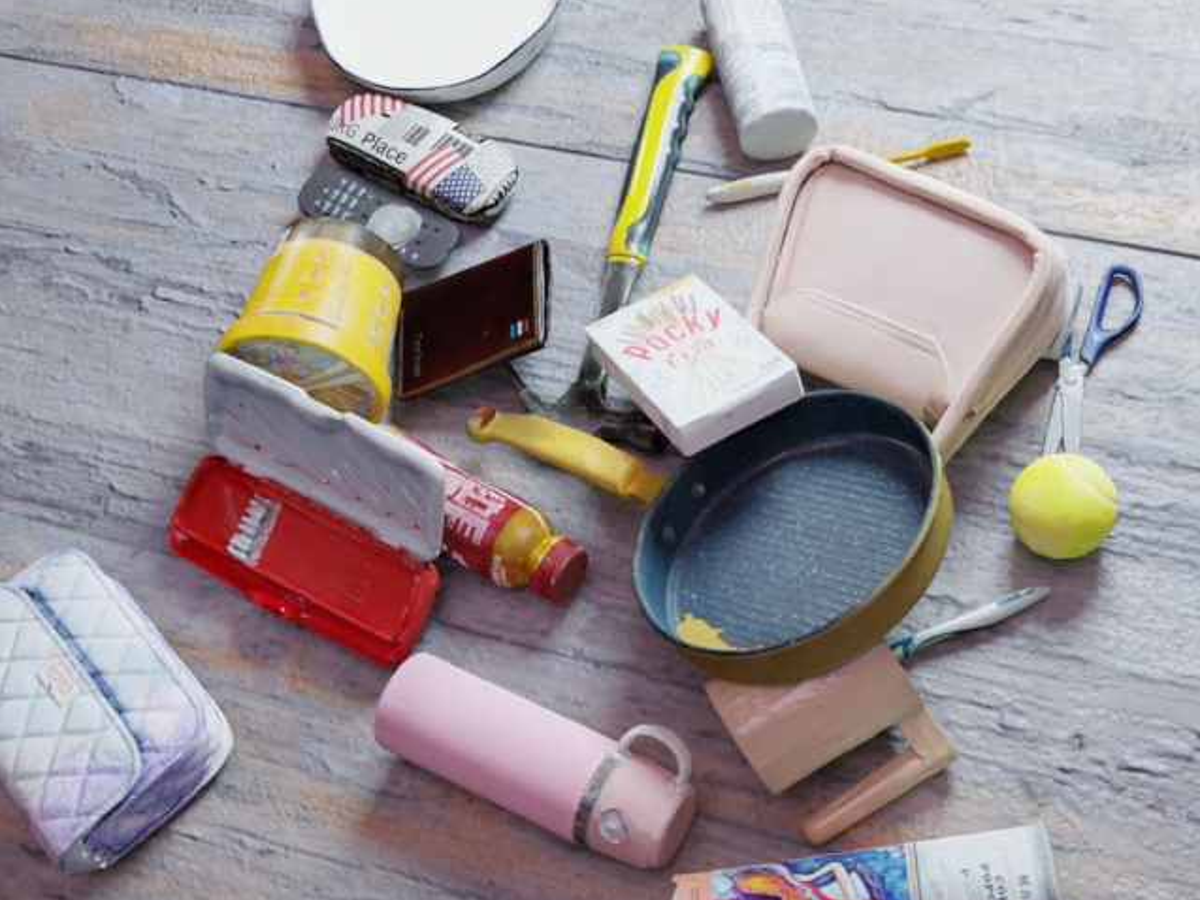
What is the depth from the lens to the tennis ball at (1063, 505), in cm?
106.2
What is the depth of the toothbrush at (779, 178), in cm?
122.6
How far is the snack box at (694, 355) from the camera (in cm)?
109.8
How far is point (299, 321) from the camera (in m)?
1.133
